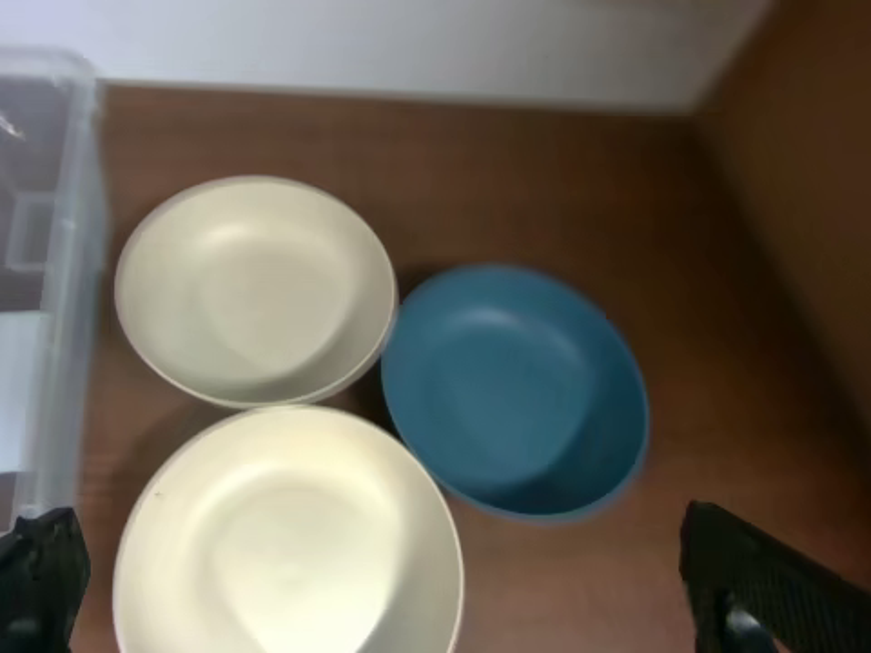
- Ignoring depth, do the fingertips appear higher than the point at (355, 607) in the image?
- Yes.
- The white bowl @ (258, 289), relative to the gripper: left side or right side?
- Left.
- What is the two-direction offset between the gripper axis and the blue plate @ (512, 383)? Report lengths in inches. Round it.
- 4 in to the right, 7 in down.
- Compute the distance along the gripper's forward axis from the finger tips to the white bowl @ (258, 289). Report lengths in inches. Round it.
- 15 in.
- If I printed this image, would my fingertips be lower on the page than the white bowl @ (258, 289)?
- Yes.
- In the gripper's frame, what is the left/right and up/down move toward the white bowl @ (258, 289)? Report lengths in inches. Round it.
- 4 in to the left, 4 in down.
